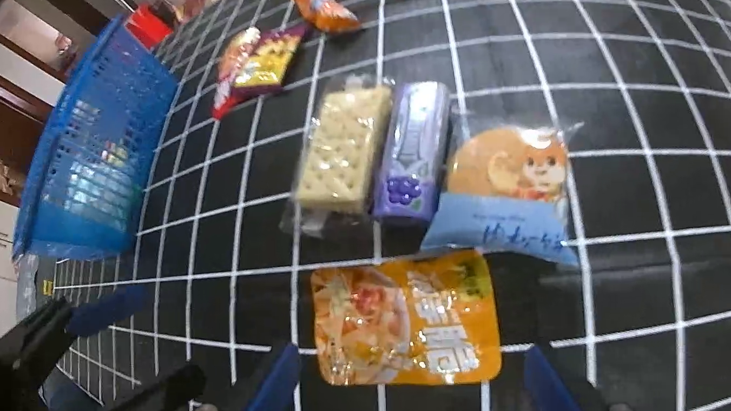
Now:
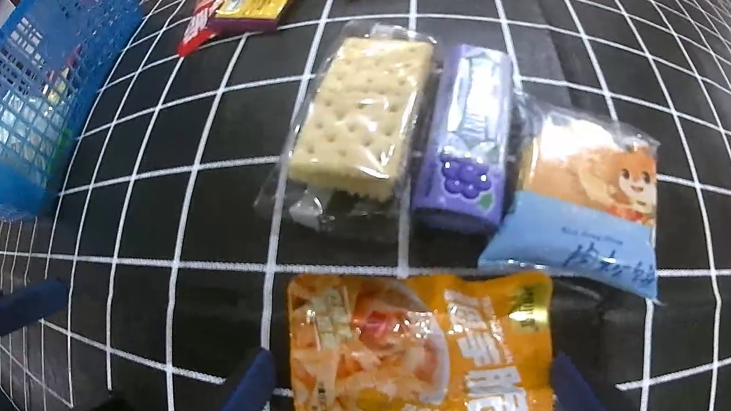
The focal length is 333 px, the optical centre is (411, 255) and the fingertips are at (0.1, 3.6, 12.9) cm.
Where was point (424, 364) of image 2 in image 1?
[393, 323]
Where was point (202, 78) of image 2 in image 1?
[235, 136]
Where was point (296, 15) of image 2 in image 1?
[296, 74]
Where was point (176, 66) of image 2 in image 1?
[214, 128]
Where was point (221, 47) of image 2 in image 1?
[244, 109]
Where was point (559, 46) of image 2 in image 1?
[501, 54]
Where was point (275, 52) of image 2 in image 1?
[284, 110]
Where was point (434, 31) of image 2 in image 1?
[396, 70]
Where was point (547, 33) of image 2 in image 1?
[490, 45]
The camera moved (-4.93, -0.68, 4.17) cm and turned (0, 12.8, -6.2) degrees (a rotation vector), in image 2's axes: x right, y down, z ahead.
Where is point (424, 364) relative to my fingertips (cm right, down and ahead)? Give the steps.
Same point in image 1: (393, 323)
Lens distortion: small
Without the rotation = (393, 323) rotated by (0, -12.8, 6.2) degrees = (309, 319)
Parallax in x = 309 - 424 = -115 px
Pixels from centre = 309 - 411 = -102 px
Depth = (focal length * move right - pixels from centre * move ahead) / parallax = (333 * (-4.93) - (-102) * 4.17) / (-115) = (-1641.69 - (-425.34)) / (-115) = -1216.35 / (-115) = 10.6 cm
Right of the camera = (x - centre x) * depth / focal length = (424 - 411) * 10.6 / 333 = 0.4 cm
Down from the camera = (y - centre y) * depth / focal length = (364 - 255) * 10.6 / 333 = 3.5 cm
From the fingertips = (right, down, depth) - fingertips = (0.4, 3.5, 10.6) - (0.1, 3.6, 12.9) = (0.3, -0.1, -2.3) cm
Is that point where the fingertips would close? yes
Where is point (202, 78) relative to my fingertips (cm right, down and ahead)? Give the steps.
Same point in image 1: (235, 136)
Lens distortion: too large to triangulate
Depth by eye ≈ 13.7 cm
Right of the camera ≈ -11.6 cm
Down from the camera ≈ -9.8 cm
From the fingertips = (right, down, depth) - fingertips = (-11.6, -9.8, 13.7) - (0.1, 3.6, 12.9) = (-11.7, -13.4, 0.8) cm
Is that point where the fingertips would close? no
